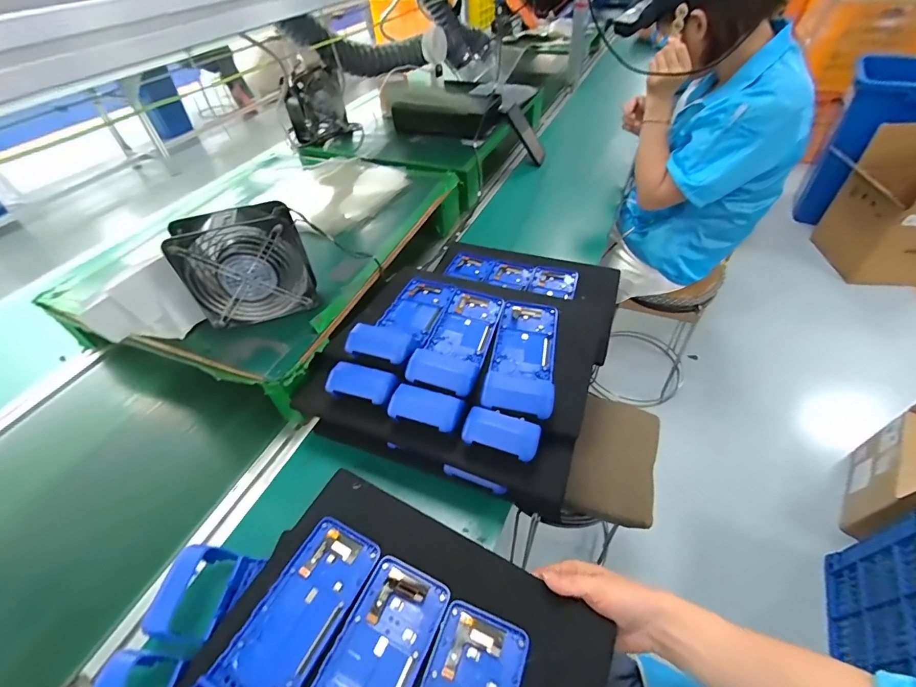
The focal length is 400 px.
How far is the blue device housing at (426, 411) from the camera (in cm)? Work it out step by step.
Edges: (390, 397), (460, 418)
Actual size ~ 8.2 cm
Size in the image = sqrt((460 - 390)**2 + (418 - 397)**2) = 73 px
Depth = focal length * actual size / size in the image = 400 * 8.2 / 73 = 44.9 cm
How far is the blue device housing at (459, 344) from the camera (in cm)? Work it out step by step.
Edges: (471, 293), (439, 389)
Actual size ~ 14.0 cm
Size in the image = sqrt((471 - 439)**2 + (389 - 293)**2) = 101 px
Depth = focal length * actual size / size in the image = 400 * 14.0 / 101 = 55.4 cm
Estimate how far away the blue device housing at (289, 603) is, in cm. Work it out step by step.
Edges: (356, 532), (236, 686)
Actual size ~ 17.9 cm
Size in the image = sqrt((356 - 236)**2 + (686 - 532)**2) = 195 px
Depth = focal length * actual size / size in the image = 400 * 17.9 / 195 = 36.7 cm
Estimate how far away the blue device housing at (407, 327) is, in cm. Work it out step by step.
Edges: (364, 355), (451, 286)
Actual size ~ 16.2 cm
Size in the image = sqrt((451 - 364)**2 + (355 - 286)**2) = 111 px
Depth = focal length * actual size / size in the image = 400 * 16.2 / 111 = 58.4 cm
